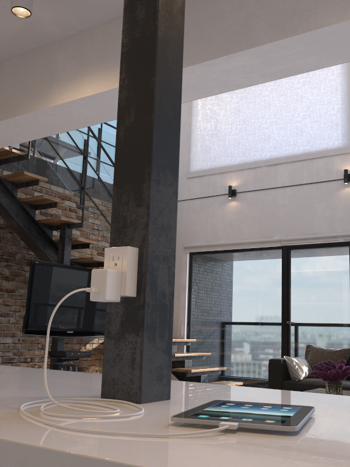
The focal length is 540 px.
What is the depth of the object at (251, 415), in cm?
86.4
